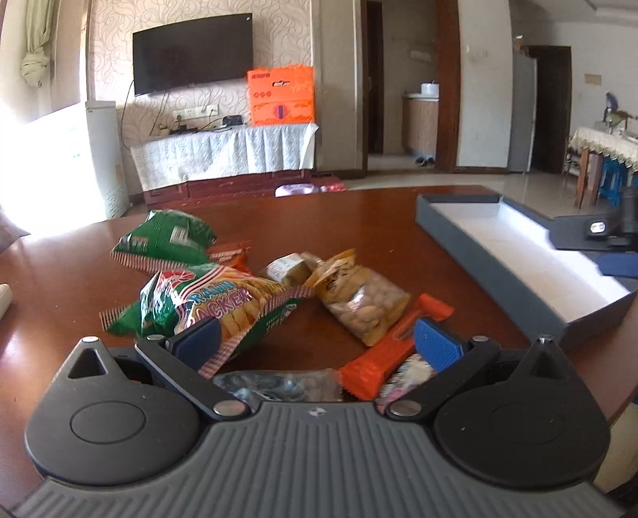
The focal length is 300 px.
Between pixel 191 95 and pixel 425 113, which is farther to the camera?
pixel 425 113

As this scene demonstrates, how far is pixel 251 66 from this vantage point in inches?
77.23

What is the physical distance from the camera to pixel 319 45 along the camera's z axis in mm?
2005

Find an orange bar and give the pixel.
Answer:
(393,345)

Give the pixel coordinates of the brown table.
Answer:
[359, 223]

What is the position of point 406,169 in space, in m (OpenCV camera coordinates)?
(0.928, -0.836, 2.933)

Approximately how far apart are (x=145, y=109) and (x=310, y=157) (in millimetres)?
1470

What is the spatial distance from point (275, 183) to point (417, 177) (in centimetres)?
140.8

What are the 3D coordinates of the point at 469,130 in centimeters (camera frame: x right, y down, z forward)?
(156.6, -122.8, 261.1)

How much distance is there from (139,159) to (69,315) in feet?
6.21

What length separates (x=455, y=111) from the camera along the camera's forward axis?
8.220ft

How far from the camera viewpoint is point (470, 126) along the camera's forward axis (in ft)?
8.50

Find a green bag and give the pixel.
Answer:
(168,239)

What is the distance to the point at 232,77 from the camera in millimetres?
1974

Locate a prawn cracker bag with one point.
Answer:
(215,301)

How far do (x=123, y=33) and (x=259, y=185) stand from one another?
1.89m

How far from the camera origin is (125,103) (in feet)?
6.20

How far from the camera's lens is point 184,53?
5.816ft

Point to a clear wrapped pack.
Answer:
(279,385)

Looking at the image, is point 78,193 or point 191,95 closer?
point 78,193

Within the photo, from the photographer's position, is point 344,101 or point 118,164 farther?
point 344,101

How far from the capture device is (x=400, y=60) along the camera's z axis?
3260mm
